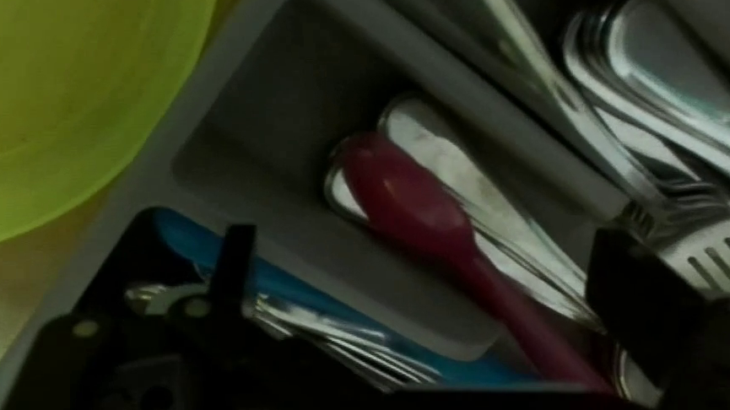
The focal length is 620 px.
(1) Depth to the pink spoon at <435, 212>, please. In m, please. Format: JSON
Solution: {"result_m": 0.185}
(2) Taking 0.16 m as the threshold, is pixel <548, 360> beyond it from the camera? Format: JSON
Solution: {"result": true}
(3) What's the camera depth reading for the grey divided utensil tray at <283, 246>? In m, please. Format: JSON
Solution: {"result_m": 0.160}
(4) From the camera's point of view, which is nearer: pixel <566, 180> or pixel <40, 324>? Format: JSON
Solution: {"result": "pixel <40, 324>"}
